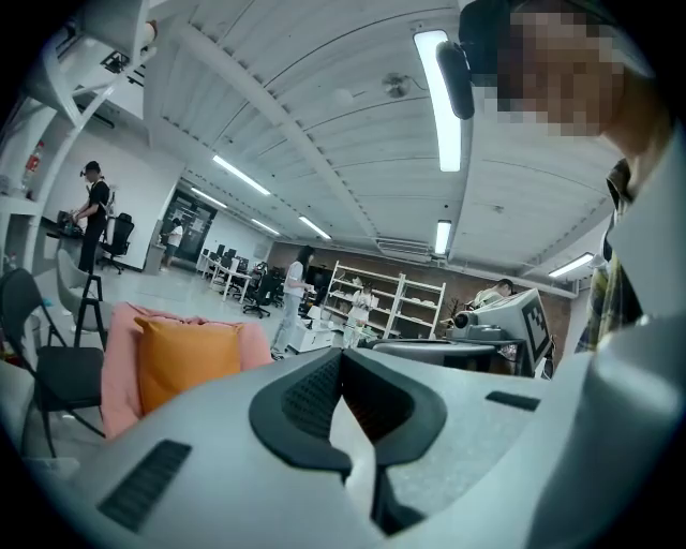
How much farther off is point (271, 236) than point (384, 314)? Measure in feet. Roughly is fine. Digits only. 6
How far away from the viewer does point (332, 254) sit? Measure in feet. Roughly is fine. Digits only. 18
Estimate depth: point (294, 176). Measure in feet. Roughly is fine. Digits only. 9
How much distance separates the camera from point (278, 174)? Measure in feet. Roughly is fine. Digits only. 9
